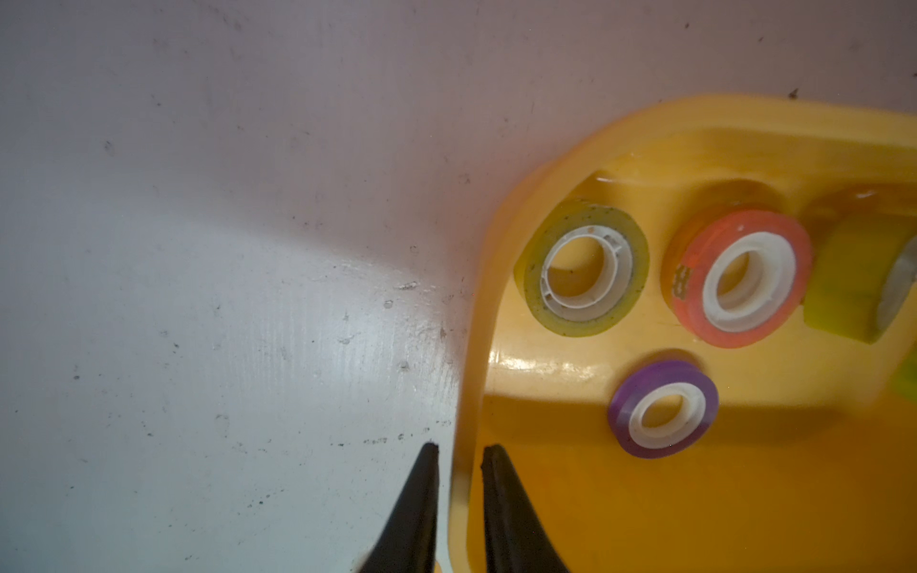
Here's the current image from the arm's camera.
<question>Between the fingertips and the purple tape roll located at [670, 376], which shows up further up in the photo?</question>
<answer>The purple tape roll located at [670, 376]</answer>
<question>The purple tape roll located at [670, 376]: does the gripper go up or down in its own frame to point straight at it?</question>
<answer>Down</answer>
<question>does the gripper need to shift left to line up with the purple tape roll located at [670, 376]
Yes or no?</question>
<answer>No</answer>
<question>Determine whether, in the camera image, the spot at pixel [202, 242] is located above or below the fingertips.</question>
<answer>Above</answer>
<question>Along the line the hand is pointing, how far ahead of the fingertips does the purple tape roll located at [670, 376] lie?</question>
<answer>About 59 millimetres</answer>
